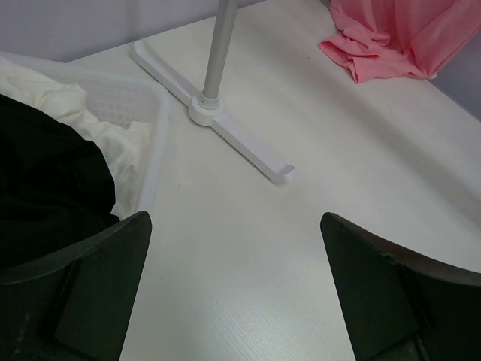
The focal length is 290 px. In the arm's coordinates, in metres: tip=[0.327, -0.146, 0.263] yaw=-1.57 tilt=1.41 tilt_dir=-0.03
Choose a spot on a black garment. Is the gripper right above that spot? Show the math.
Black garment: at (57, 188)
Going straight down, the gripper lands at: (202, 301)
Offset right in the image ≈ -0.151 m
Offset up in the image ≈ 0.075 m
Image right, in the arm's axes = (cos(yaw), sin(yaw)) = (cos(-1.57), sin(-1.57)) = (0.001, -1.000)
Image up, in the arm's axes = (-sin(yaw), cos(yaw)) = (1.000, 0.001)
Move = offset right × image right + offset up × image up = -0.151 × (0.001, -1.000) + 0.075 × (1.000, 0.001) = (0.075, 0.151) m
Goal = tip + move = (0.327, -0.146) + (0.075, 0.151) = (0.402, 0.005) m
Length of the move = √(0.075² + 0.151²) = 0.169 m
Lined up (within 0.02 m)? 0.169 ≥ 0.02, so no
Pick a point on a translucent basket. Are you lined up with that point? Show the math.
Translucent basket: at (121, 101)
Going straight down, the gripper lands at: (202, 301)
Offset right in the image ≈ -0.133 m
Offset up in the image ≈ 0.233 m
Image right, in the arm's axes = (cos(yaw), sin(yaw)) = (cos(-1.57), sin(-1.57)) = (0.001, -1.000)
Image up, in the arm's axes = (-sin(yaw), cos(yaw)) = (1.000, 0.001)
Move = offset right × image right + offset up × image up = -0.133 × (0.001, -1.000) + 0.233 × (1.000, 0.001) = (0.233, 0.133) m
Goal = tip + move = (0.327, -0.146) + (0.233, 0.133) = (0.560, -0.013) m
Length of the move = √(0.233² + 0.133²) = 0.268 m
Lined up (within 0.02 m)? 0.268 ≥ 0.02, so no
